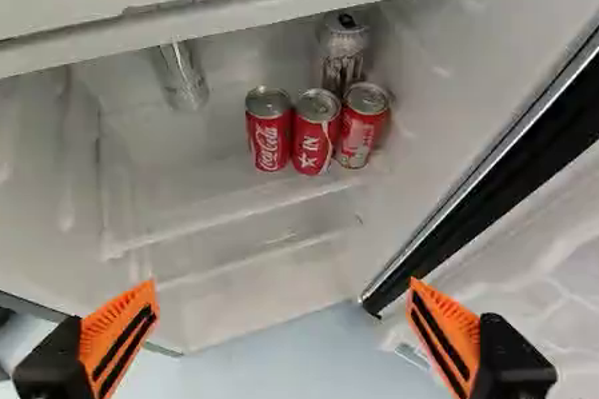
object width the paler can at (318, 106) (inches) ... 2.0
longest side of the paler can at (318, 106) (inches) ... 4.0
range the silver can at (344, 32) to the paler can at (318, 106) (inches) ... 3.2
